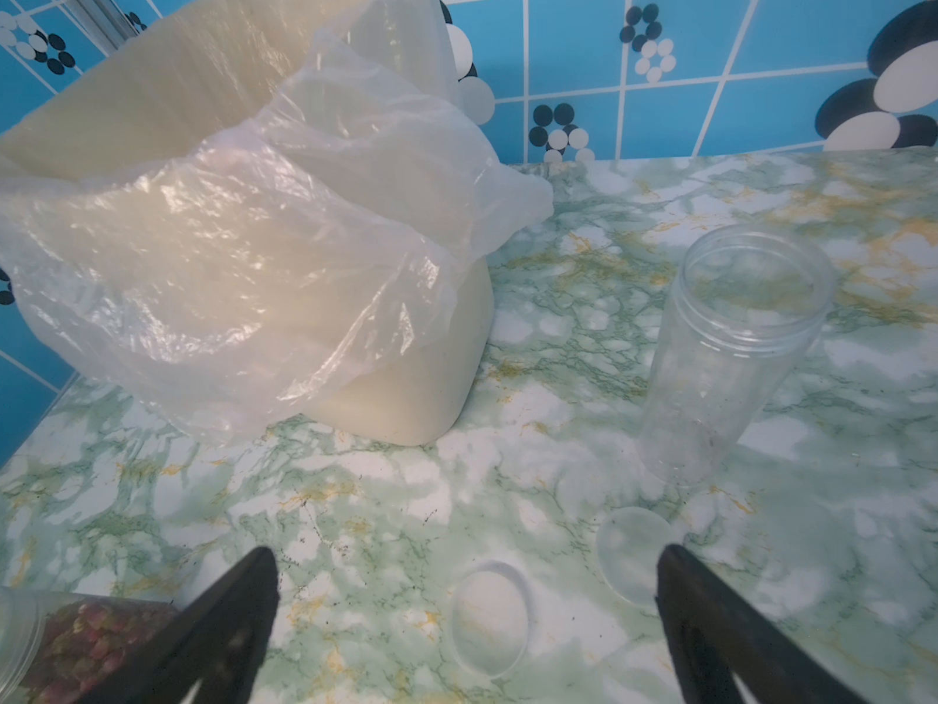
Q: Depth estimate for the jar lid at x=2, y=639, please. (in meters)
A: 0.217 m
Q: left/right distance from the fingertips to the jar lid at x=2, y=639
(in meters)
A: Left by 0.251 m
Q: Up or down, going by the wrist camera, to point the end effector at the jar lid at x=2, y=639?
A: Down
